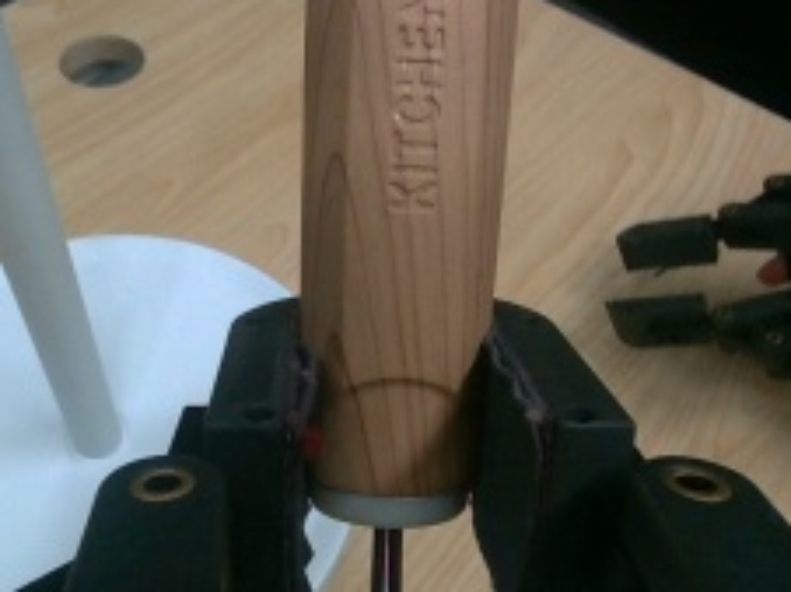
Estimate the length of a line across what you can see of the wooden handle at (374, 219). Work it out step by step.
Actual span ≈ 2.4 cm
Edge pixels: (303, 217), (495, 224)
Span in pixels = √((495 - 303)² + (224 - 217)²) = 192 px
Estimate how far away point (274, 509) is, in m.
0.077
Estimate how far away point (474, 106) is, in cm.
8.9
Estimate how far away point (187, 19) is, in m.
0.474
